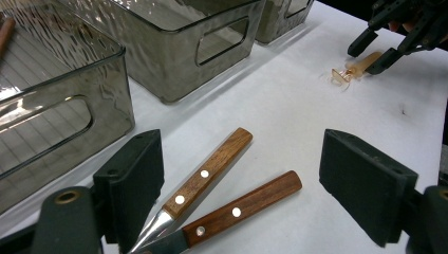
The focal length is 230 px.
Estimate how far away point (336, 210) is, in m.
0.181
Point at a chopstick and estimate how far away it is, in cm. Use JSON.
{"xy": [12, 22], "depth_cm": 25.7}
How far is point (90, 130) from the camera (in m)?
0.158
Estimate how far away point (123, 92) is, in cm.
16.4
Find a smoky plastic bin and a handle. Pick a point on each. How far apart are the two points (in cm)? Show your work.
Smoky plastic bin: pixel (187, 38), depth: about 18.5 cm
Handle: pixel (241, 209), depth: about 15.8 cm
Difference in the image plane: about 13.4 cm
Depth difference = 18.5 - 15.8 = 2.7 cm
Total distance = sqrt(difference in the image plane^2 + depth difference^2) = sqrt(13.4^2 + 2.7^2) = 13.7 cm
